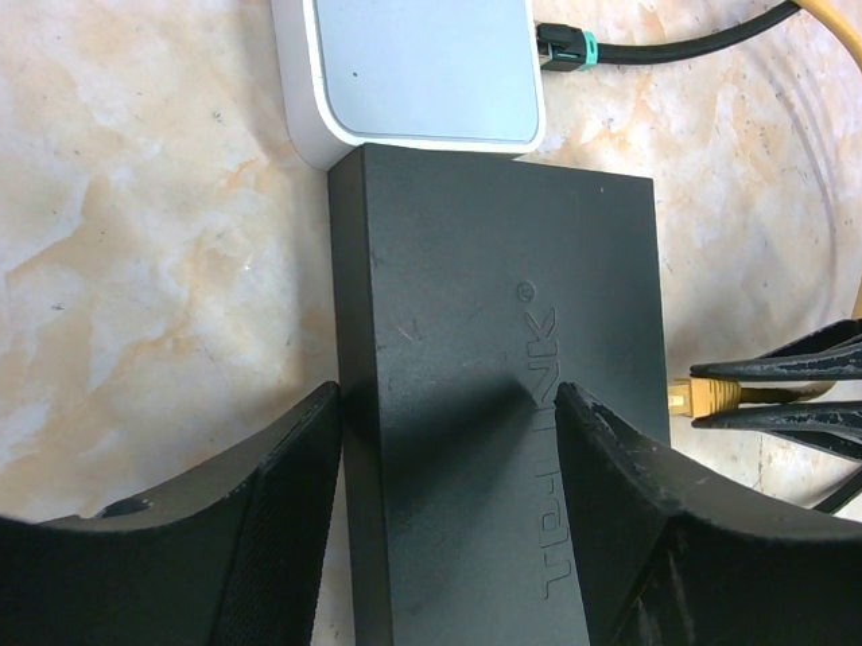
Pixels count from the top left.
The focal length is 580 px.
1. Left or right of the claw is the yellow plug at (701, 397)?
Right.
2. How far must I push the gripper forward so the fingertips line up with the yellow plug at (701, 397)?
26 millimeters.
